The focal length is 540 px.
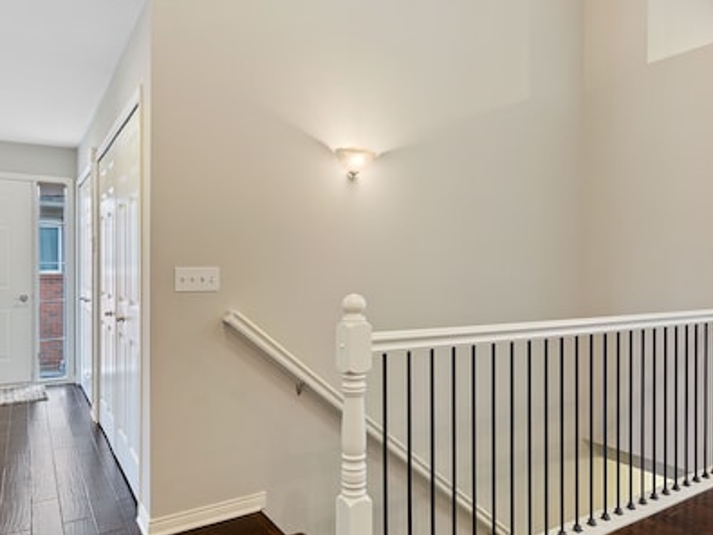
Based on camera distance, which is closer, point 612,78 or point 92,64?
point 92,64

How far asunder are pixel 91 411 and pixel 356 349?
11.3ft

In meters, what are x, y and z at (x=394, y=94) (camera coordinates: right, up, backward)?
(0.22, 1.01, -3.16)

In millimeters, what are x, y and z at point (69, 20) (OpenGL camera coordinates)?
(-1432, 1227, -2669)

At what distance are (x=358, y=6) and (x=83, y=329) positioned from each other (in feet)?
12.4

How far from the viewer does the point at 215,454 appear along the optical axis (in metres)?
2.48

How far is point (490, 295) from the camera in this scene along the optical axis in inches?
144

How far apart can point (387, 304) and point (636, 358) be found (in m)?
2.02

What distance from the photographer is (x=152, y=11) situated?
2.36m

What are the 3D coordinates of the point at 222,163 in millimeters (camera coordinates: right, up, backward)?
(-627, 485, -2513)

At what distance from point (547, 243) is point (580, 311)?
63cm

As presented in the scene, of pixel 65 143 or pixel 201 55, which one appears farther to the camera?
pixel 65 143

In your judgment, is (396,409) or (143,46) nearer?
(143,46)

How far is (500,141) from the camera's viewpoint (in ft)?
12.3

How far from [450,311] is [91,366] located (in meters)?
2.93

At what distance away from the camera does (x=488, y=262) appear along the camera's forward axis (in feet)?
12.0

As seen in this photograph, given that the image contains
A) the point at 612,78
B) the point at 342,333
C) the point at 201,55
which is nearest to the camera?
the point at 342,333

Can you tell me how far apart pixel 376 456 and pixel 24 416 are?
2907mm

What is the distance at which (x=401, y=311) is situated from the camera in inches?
127

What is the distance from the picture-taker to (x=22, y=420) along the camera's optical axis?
4.06m

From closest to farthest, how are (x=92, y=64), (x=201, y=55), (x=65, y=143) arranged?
(x=201, y=55) < (x=92, y=64) < (x=65, y=143)

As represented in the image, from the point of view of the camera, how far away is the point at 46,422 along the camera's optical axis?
4029mm

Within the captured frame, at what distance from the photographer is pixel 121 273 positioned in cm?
321
